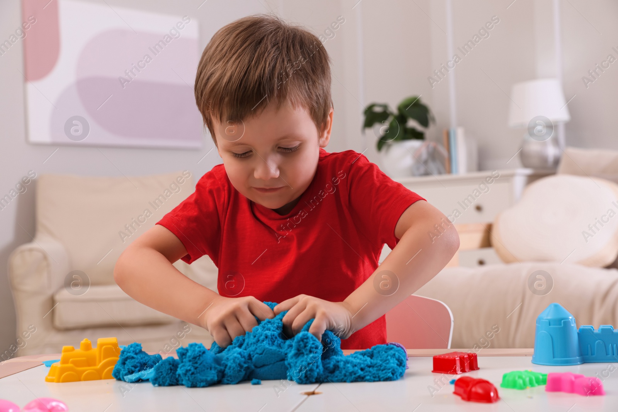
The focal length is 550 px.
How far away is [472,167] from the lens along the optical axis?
305 centimetres

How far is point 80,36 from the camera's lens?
274cm

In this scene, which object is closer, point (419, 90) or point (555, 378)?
point (555, 378)

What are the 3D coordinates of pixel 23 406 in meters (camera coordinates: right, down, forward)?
(-0.23, 0.16, 0.45)

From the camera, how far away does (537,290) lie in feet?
4.07

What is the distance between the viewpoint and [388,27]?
3469mm

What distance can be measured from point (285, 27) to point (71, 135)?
2.19m

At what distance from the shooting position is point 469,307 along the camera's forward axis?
4.28ft

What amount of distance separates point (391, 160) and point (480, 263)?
0.74m

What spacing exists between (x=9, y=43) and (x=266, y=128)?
240 cm

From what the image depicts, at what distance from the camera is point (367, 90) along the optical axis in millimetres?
3572

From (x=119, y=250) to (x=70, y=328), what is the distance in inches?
18.6

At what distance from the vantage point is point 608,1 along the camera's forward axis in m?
2.67

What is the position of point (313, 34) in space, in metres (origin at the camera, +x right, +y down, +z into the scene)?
(0.01, -0.28, 0.89)

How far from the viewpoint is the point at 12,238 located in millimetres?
2541

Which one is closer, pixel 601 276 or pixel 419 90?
pixel 601 276

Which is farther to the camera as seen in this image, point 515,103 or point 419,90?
point 419,90

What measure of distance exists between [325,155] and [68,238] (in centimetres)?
188

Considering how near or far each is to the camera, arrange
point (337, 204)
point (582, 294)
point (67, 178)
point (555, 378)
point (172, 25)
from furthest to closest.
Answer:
point (172, 25) → point (67, 178) → point (582, 294) → point (337, 204) → point (555, 378)

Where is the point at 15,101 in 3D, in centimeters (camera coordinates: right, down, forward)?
(-138, -49, 259)

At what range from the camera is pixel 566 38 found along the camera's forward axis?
281 cm

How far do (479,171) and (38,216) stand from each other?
2296mm

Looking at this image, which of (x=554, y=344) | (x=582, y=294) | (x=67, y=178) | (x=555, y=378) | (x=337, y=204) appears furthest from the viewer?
(x=67, y=178)
